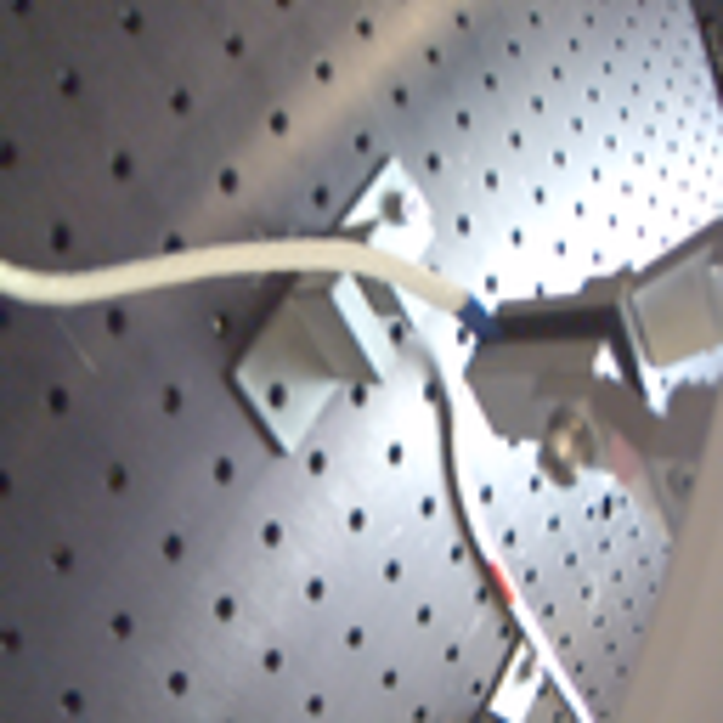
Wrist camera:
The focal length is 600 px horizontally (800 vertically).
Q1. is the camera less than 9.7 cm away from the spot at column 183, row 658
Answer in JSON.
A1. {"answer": false}

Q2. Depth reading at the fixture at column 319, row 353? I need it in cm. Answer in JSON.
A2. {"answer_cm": 20.1}

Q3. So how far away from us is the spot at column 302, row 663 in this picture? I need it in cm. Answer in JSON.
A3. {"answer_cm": 20.7}

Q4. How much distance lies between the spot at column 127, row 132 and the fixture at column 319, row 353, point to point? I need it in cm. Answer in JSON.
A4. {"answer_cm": 8.4}

